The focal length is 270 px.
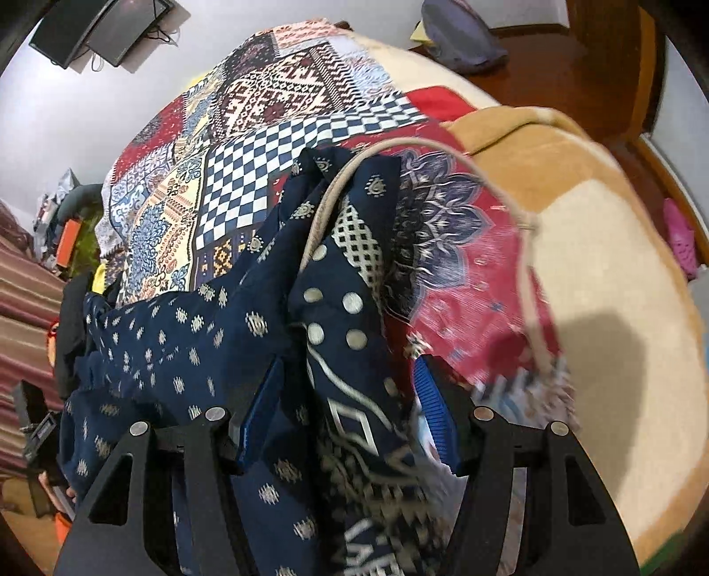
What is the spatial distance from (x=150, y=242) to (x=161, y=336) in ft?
0.559

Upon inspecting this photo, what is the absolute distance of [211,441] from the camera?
6.1cm

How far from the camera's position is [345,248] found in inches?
4.36

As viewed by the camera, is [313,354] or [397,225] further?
[397,225]

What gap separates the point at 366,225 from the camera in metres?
0.112

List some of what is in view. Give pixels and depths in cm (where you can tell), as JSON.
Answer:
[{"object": "bag", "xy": [461, 35]}, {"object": "beige cord", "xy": [523, 265]}, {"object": "patchwork bedspread", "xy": [265, 146], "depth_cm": 24.6}, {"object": "tan blanket", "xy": [597, 265]}]

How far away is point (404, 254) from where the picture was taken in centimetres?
13.7

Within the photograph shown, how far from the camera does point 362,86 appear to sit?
0.268 m

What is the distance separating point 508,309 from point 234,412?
112mm

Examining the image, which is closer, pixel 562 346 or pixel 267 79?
pixel 562 346

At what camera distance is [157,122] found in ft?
1.547

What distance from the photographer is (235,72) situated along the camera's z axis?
346 millimetres

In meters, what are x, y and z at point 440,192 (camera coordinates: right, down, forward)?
(0.051, -0.055, 0.136)

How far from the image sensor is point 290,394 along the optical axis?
0.353ft

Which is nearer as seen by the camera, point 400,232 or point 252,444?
point 252,444

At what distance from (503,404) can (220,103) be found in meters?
0.532

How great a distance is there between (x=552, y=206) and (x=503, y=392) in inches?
3.62

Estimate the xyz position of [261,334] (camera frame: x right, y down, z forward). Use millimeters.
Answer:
(-37, 18, 114)
